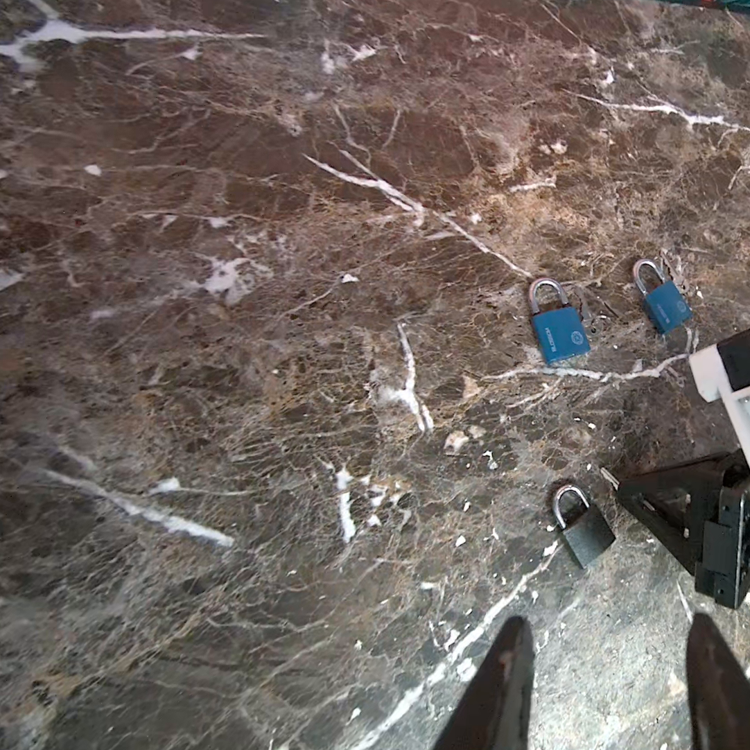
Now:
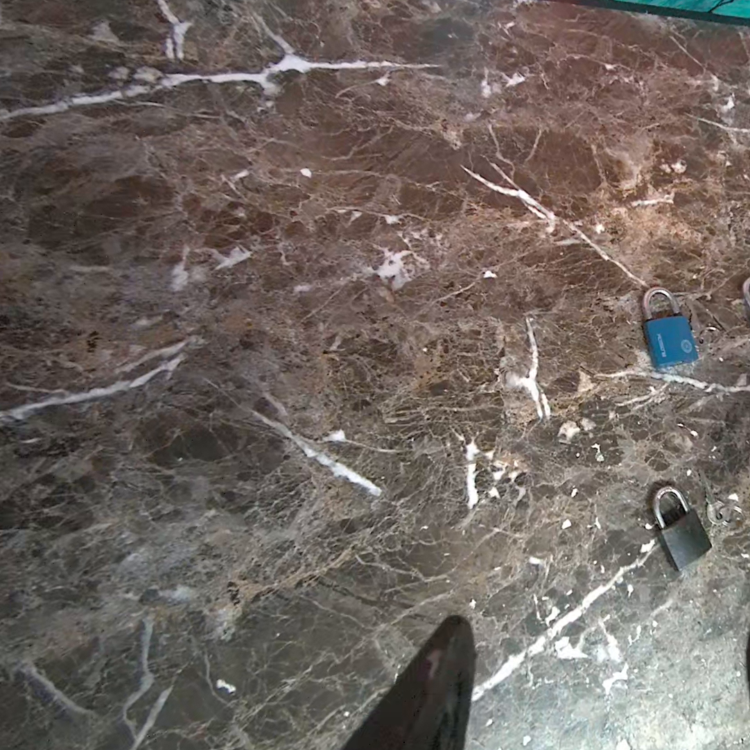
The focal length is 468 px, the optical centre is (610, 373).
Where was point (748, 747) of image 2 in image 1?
[664, 725]
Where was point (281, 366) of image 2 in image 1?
[82, 411]
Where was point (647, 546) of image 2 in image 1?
[550, 549]
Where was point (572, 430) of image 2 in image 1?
[460, 439]
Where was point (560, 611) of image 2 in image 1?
[460, 632]
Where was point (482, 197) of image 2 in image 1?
[332, 190]
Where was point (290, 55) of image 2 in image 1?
[53, 21]
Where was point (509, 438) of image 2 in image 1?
[387, 458]
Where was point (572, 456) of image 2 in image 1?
[461, 468]
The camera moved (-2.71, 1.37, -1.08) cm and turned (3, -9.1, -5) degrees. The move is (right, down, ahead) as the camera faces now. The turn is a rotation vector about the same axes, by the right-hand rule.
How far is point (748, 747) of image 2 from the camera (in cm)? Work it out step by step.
Same point in image 1: (664, 725)
Lens distortion: small, but non-square pixels can throw off triangulation
Estimated depth: about 31.3 cm
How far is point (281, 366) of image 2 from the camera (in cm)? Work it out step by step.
Same point in image 1: (82, 411)
Lens distortion: small
Without the rotation = (82, 411) rotated by (-3, 9.1, 5) degrees = (223, 392)
Parallax in x = 223 - 281 = -58 px
Pixels from centre = 223 - 610 = -387 px
Depth = (focal length * move right - pixels from centre * move ahead) / parallax = (468 * (-2.71) - (-387) * (-1.08)) / (-58) = (-1268.28 - 417.96) / (-58) = -1686.24 / (-58) = 29.1 cm
